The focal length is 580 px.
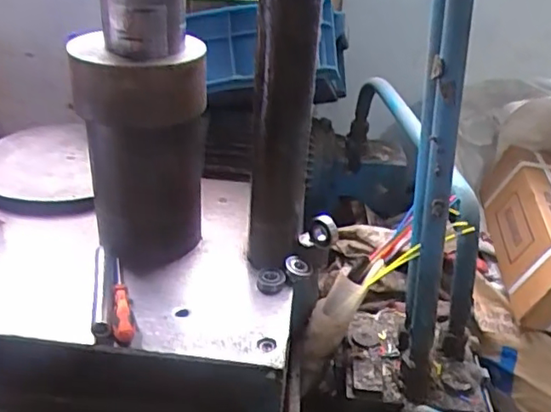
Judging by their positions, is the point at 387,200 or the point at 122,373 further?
the point at 387,200

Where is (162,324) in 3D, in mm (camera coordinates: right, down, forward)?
(-121, 128, 623)

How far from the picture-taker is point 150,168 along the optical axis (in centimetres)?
65.6

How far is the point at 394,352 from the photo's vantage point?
28.72 inches

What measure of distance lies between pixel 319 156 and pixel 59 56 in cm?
57.3

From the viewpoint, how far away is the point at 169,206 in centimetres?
70.2

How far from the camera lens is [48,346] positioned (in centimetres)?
59.4

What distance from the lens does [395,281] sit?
2.763 feet

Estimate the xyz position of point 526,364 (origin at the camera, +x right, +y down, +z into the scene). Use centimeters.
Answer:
(43.9, 27.7, 101.4)

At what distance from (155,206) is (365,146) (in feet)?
1.626

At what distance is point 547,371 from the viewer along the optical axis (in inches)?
39.10

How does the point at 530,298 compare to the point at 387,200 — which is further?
the point at 387,200

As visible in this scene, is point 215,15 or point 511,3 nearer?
point 215,15

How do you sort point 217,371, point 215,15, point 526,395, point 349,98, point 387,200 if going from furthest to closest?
1. point 349,98
2. point 387,200
3. point 526,395
4. point 215,15
5. point 217,371

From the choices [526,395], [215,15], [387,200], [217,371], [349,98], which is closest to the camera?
[217,371]

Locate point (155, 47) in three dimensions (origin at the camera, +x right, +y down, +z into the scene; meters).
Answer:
(-0.124, -0.163, 0.596)

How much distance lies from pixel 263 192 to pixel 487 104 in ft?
2.072

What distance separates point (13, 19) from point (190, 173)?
72.4 centimetres

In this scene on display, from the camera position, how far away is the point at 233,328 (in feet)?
2.045

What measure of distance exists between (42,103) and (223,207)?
2.262 feet

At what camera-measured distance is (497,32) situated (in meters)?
1.109

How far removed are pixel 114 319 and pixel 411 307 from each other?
1.083ft

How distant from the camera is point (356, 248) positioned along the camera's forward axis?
0.890 m
